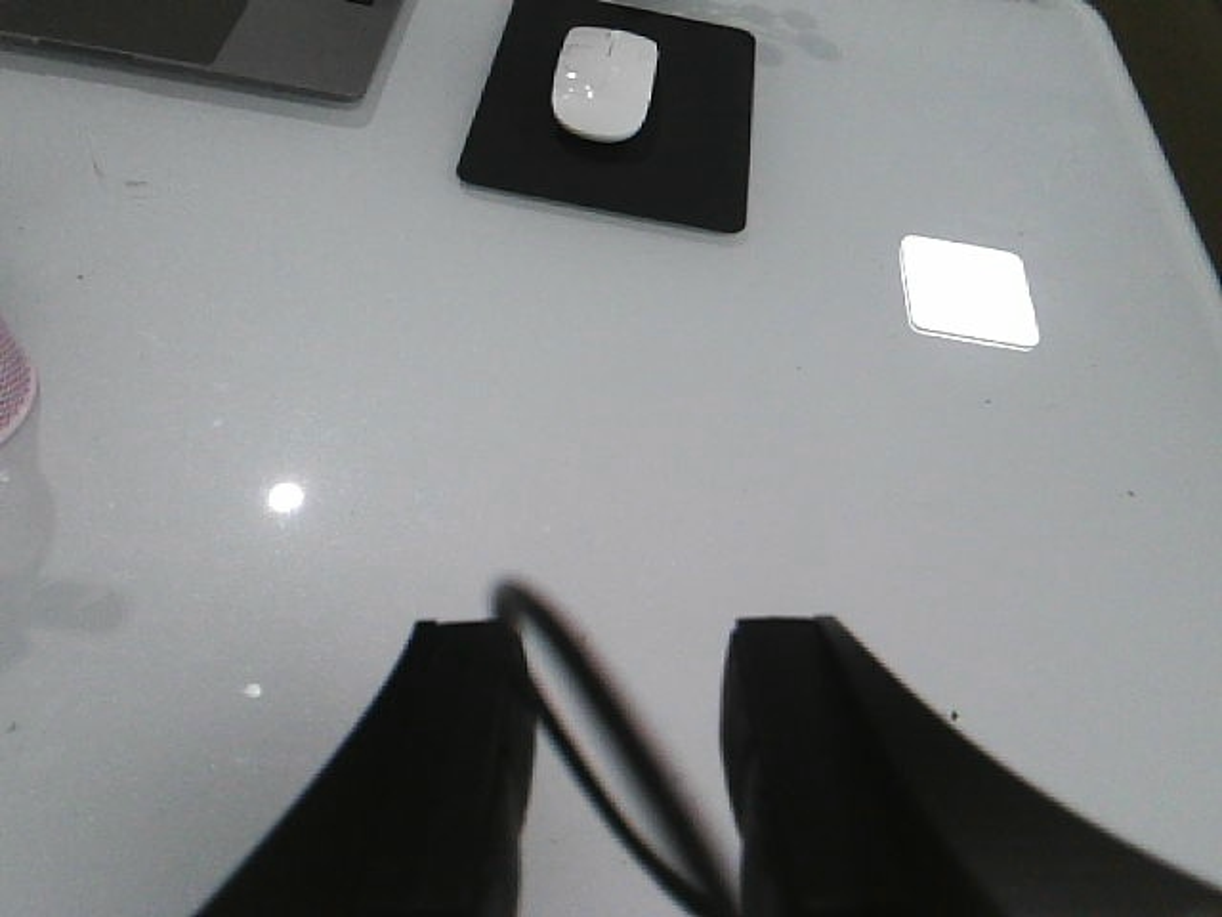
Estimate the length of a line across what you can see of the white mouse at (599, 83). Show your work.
Actual size ~ 5.7 cm
Endpoints: (554, 75), (650, 93)
Apparent size = sqrt((650 - 554)**2 + (93 - 75)**2) = 98 px
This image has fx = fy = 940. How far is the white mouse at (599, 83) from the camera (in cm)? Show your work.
Distance from the camera = focal length * actual size / apparent size = 940 * 5.7 / 98 = 54.7 cm
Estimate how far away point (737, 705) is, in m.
0.103
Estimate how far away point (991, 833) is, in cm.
7.1
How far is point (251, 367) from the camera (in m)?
0.428
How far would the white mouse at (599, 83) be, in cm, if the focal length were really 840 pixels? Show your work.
Distance from the camera = focal length * actual size / apparent size = 840 * 5.7 / 98 = 48.9 cm
